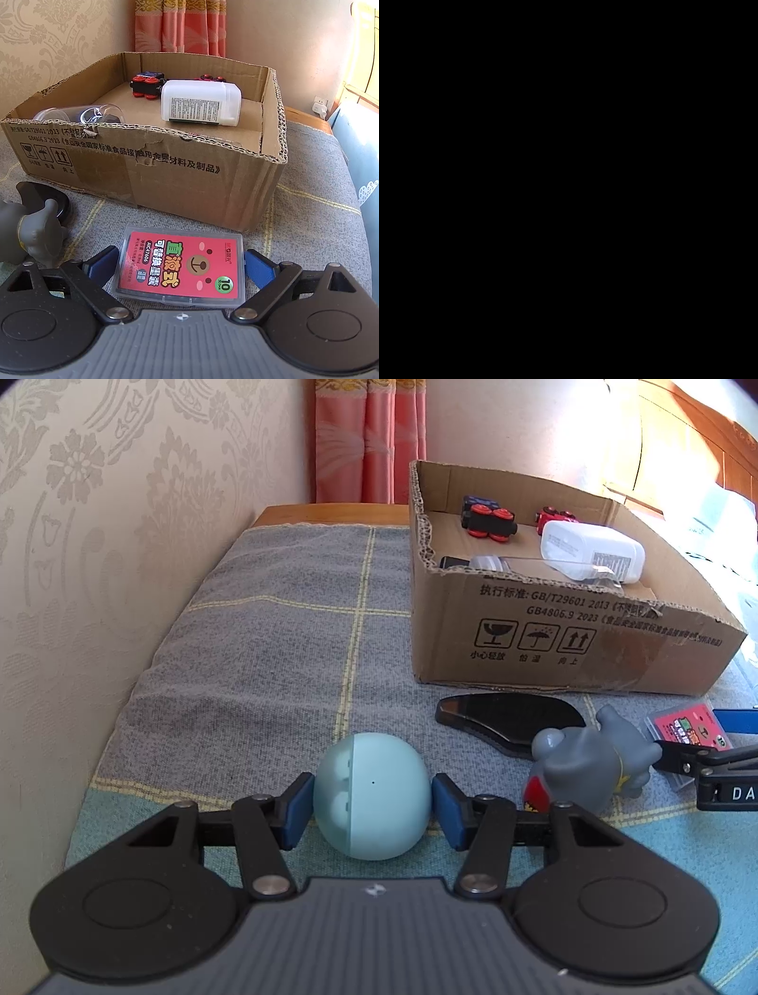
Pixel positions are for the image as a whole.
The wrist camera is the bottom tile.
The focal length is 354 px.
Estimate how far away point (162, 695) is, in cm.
18.2
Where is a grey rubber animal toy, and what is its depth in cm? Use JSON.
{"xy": [592, 763], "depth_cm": 11.7}
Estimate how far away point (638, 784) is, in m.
0.132
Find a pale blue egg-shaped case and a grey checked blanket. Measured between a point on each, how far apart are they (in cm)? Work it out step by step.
Pale blue egg-shaped case: at (372, 797), depth ≈ 12.6 cm
Grey checked blanket: at (284, 644), depth ≈ 21.8 cm
Offset in the image plane ≈ 9.0 cm
Depth offset = 21.8 − 12.6 = 9.2 cm
Distance = √(offset in the image plane² + depth offset²) = √(9.0² + 9.2²) = 12.9 cm
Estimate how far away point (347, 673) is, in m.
0.208
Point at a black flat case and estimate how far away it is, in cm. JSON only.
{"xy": [510, 718], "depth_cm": 17.6}
